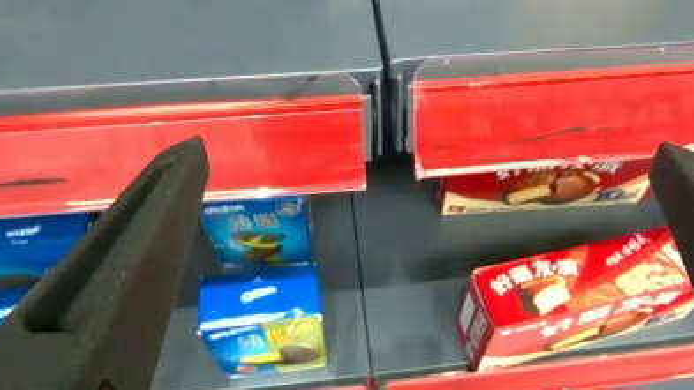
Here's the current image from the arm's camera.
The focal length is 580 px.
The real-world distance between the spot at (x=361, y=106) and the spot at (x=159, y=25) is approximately 86 mm.
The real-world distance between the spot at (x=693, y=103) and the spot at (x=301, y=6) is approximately 161 mm.
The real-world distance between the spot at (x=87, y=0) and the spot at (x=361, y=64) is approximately 116 mm.
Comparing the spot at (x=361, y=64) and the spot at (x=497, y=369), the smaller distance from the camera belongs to the spot at (x=361, y=64).
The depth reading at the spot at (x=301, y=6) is 232 mm.
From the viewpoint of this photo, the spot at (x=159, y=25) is 228 mm away.
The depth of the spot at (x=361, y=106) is 210 mm.
